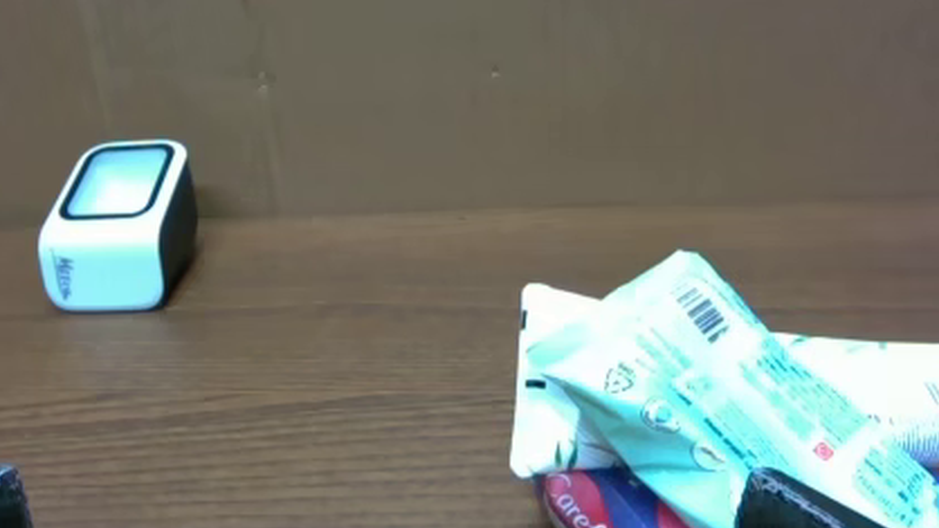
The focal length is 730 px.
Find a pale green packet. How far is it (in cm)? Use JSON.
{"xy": [690, 389], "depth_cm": 24.3}
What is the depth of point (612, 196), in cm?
61.2
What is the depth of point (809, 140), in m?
0.57
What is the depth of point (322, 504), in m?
0.34
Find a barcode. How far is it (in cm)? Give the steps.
Position in the image: (695, 302)
Opposite edges: (686, 289), (719, 334)
Span in the image = sqrt((719 - 686)^2 + (334 - 289)^2) = 56 px
Physical span ≈ 1.9 cm
Distance from the camera = focal length * physical span / span in the image = 730 * 1.9 / 56 = 24.8 cm
